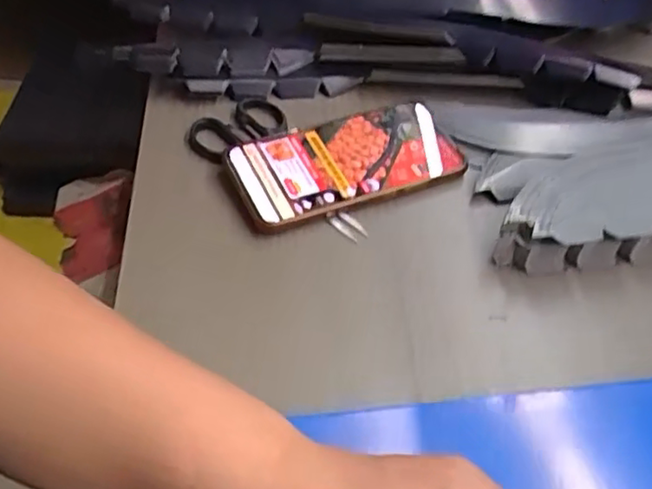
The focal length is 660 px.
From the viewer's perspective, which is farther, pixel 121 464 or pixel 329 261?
pixel 329 261

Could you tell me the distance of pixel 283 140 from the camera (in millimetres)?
458

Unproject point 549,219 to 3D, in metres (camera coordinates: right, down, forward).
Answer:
(0.136, -0.015, 0.406)

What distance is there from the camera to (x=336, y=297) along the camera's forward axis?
460 millimetres

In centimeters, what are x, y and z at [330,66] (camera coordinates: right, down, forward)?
(0.4, -14.4, 53.3)

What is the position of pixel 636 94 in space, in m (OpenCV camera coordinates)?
(0.240, -0.116, 0.515)

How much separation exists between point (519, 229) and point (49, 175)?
1.336m

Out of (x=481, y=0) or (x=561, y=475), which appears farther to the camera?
(x=481, y=0)

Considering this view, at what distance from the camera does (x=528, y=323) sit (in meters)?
0.459

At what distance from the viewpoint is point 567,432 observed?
34.3 cm

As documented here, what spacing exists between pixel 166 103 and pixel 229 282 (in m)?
0.157

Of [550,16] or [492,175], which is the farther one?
[550,16]

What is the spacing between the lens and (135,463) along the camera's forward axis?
0.260m

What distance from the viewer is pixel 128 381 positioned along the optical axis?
0.877 feet

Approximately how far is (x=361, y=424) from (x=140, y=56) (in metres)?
0.324

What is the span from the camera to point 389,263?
444 mm

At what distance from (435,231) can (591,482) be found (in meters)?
0.184

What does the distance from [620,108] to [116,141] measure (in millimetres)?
1201

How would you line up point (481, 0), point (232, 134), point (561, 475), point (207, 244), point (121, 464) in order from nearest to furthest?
point (121, 464), point (561, 475), point (207, 244), point (232, 134), point (481, 0)

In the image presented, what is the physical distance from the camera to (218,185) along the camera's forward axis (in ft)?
1.492

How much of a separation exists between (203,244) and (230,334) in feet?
0.256

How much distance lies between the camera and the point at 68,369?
10.42 inches

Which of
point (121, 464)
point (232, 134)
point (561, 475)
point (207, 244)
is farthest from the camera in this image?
point (232, 134)
